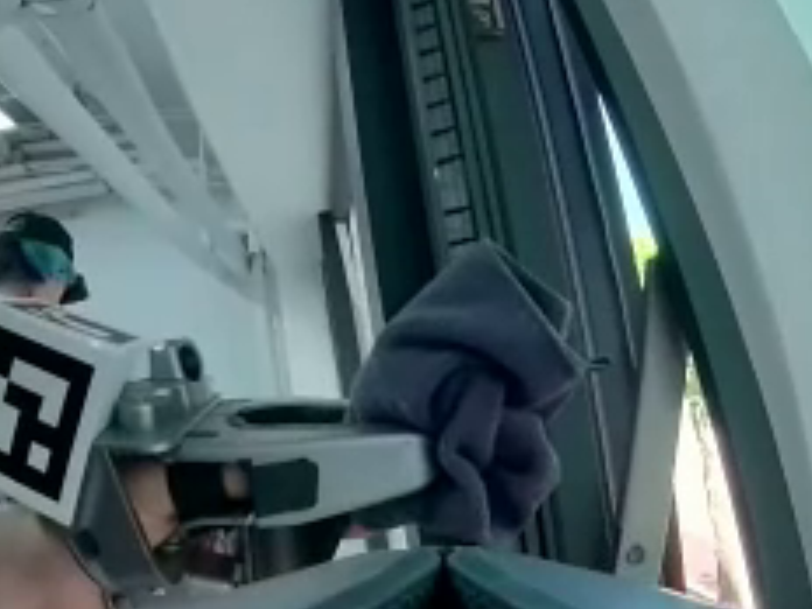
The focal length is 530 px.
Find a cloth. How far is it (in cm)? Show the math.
Location: (470, 372)
Edge pixels: (389, 322), (555, 477)
Apparent size = sqrt((555 - 389)**2 + (477 - 322)**2) = 227 px
True size ~ 8.8 cm
Depth = focal length * true size / apparent size = 530 * 8.8 / 227 = 20.5 cm
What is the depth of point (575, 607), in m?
0.079
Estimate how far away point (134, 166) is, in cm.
151.1
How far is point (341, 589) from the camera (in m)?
0.083
